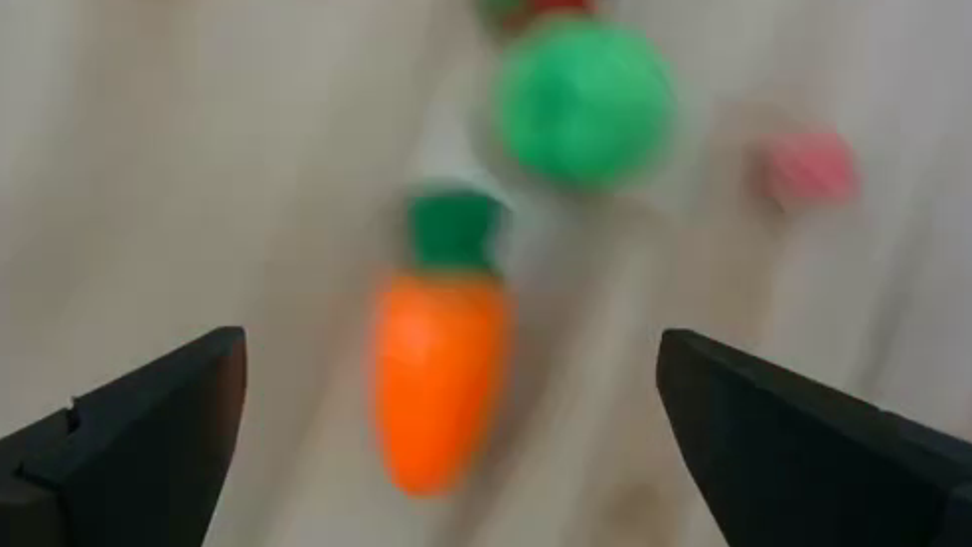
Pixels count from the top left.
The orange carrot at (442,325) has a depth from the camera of 7.2 inches.
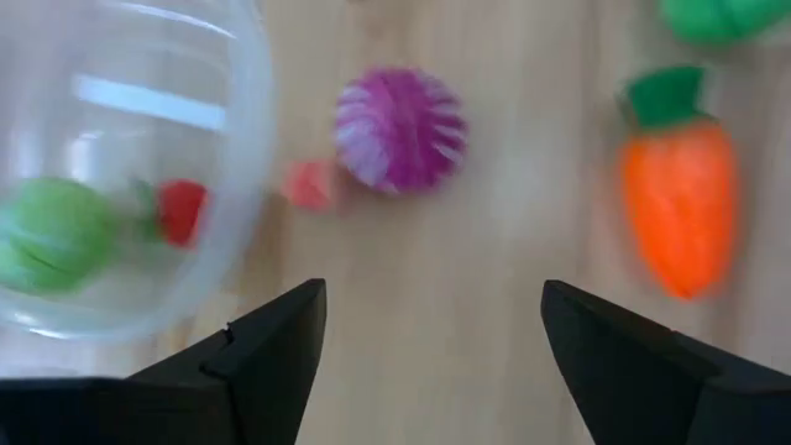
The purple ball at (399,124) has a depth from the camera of 6.1 inches.
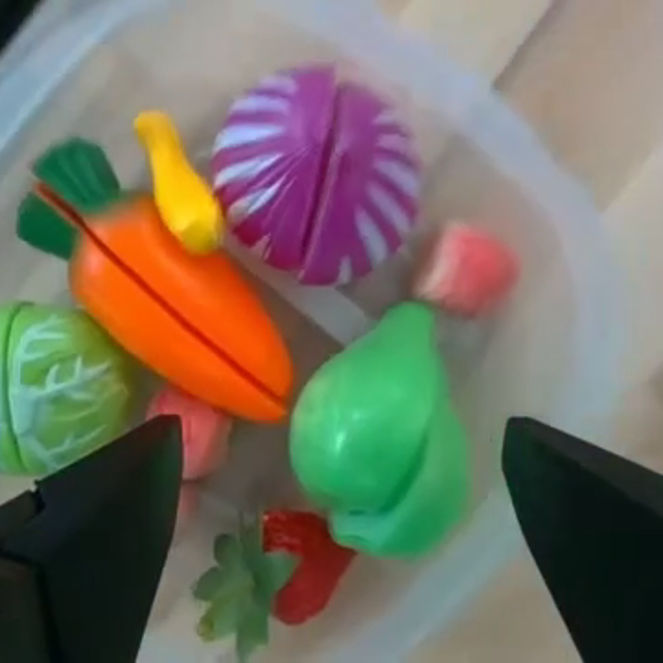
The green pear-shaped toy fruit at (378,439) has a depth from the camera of 5.6 inches.
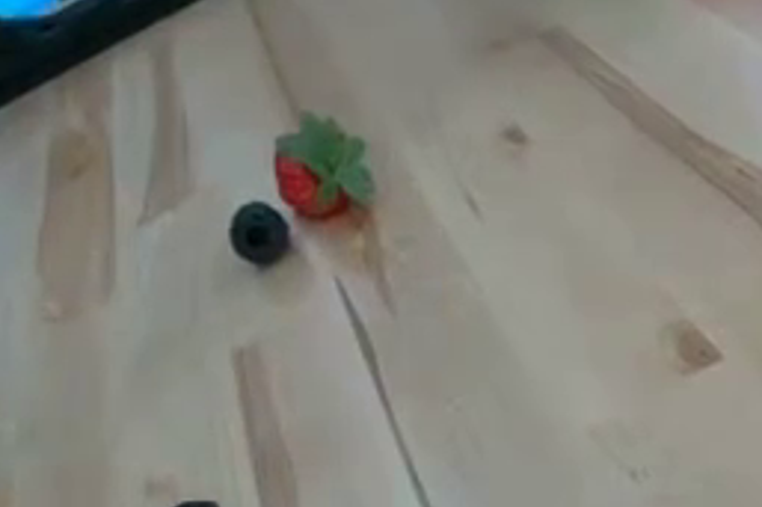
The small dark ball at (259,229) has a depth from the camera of 14.7 inches.
